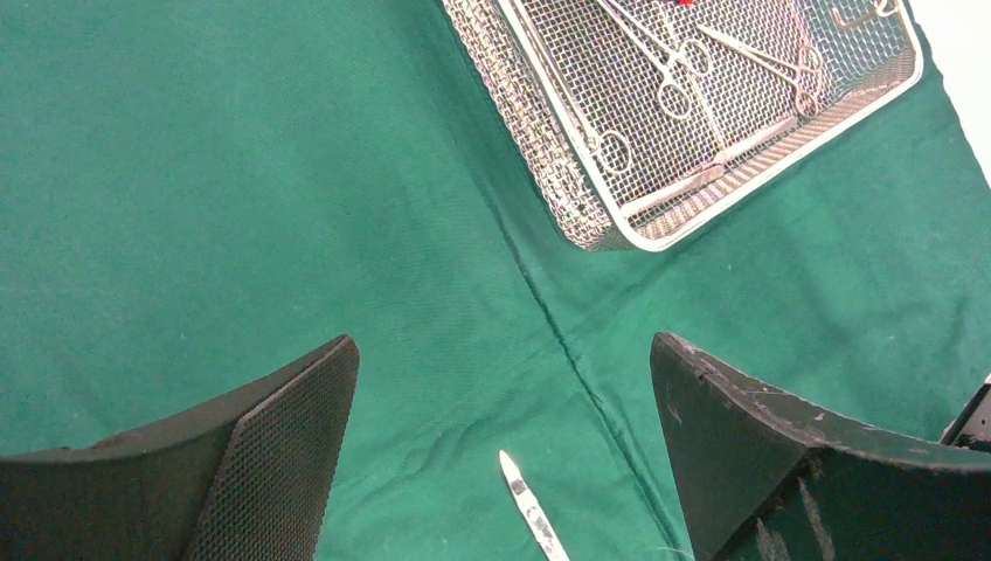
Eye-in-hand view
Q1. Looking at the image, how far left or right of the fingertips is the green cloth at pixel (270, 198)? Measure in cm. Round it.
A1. 13 centimeters to the left

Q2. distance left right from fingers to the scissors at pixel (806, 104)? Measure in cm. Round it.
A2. 27 centimeters to the right

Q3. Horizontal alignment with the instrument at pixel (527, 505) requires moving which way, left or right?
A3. right

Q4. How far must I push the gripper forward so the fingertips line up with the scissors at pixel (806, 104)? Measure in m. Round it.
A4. 0.32 meters

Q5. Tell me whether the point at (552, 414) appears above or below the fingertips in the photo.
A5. below

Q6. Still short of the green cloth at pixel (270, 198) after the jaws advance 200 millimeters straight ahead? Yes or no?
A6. no

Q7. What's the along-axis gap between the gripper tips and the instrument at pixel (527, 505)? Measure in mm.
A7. 12 millimeters

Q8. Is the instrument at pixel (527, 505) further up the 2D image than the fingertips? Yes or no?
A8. no

